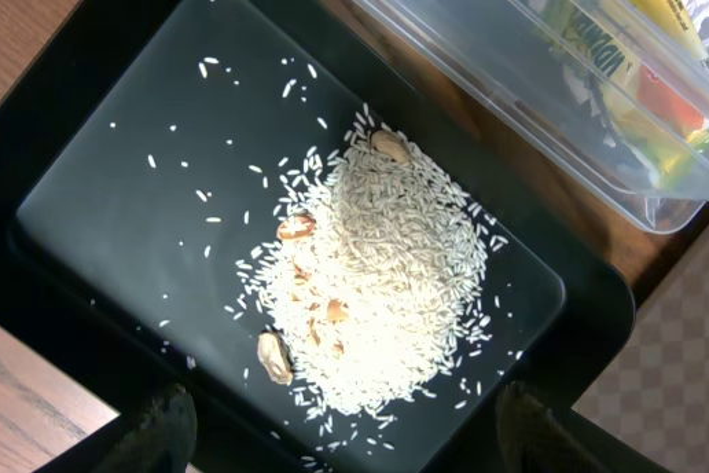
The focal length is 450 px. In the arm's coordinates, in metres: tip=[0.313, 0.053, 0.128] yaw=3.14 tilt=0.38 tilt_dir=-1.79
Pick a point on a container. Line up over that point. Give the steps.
Container: at (639, 98)
Spot straight below the gripper: (318, 293)
Error right in the picture ≈ 0.121 m
Error up in the picture ≈ 0.086 m
Picture right, in the arm's axes = (cos(yaw), sin(yaw)) = (cos(3.14), sin(3.14)) = (-1.000, 0.002)
Picture up, in the arm's axes = (-sin(yaw), cos(yaw)) = (-0.002, -1.000)
Move = error right * picture right + error up * picture up = 0.121 * (-1.000, 0.002) + 0.086 * (-0.002, -1.000) = (-0.121, -0.086) m
Goal = tip + move = (0.313, 0.053) + (-0.121, -0.086) = (0.192, -0.033) m
Length of the move = sqrt((-0.121)^2 + (-0.086)^2) = 0.148 m
Lined up already (within 0.02 m)? 0.148 >= 0.02, so no
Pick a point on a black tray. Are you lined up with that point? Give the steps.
Black tray: at (39, 263)
Spot straight below the gripper: (318, 293)
Error right in the picture ≈ -0.139 m
Error up in the picture ≈ 0.015 m
Picture right, in the arm's axes = (cos(yaw), sin(yaw)) = (cos(3.14), sin(3.14)) = (-1.000, 0.002)
Picture up, in the arm's axes = (-sin(yaw), cos(yaw)) = (-0.002, -1.000)
Move = error right * picture right + error up * picture up = -0.139 * (-1.000, 0.002) + 0.015 * (-0.002, -1.000) = (0.139, -0.015) m
Goal = tip + move = (0.313, 0.053) + (0.139, -0.015) = (0.452, 0.038) m
Length of the move = sqrt(0.139^2 + (-0.015)^2) = 0.140 m
Lined up (within 0.02 m)? 0.140 >= 0.02, so no
